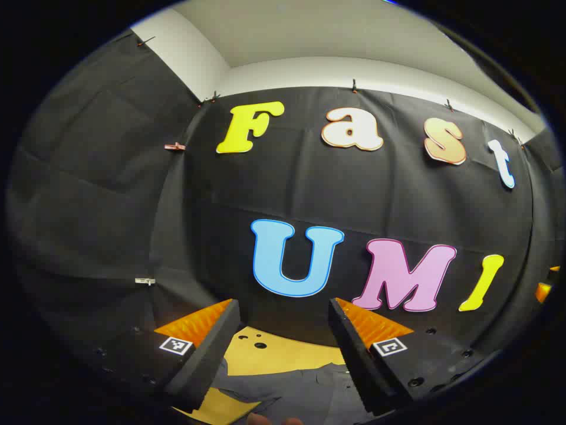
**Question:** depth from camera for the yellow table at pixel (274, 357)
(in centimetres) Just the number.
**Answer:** 55.8

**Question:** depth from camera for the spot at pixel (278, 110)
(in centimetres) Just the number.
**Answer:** 75.1

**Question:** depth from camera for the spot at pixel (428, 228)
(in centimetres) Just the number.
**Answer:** 50.2

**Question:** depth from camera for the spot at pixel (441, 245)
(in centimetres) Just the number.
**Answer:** 46.7

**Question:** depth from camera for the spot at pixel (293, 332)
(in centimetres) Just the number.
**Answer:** 67.7

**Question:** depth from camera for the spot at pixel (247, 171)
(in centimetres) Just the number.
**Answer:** 75.4

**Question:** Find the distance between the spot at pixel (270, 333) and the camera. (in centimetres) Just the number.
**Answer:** 74.8

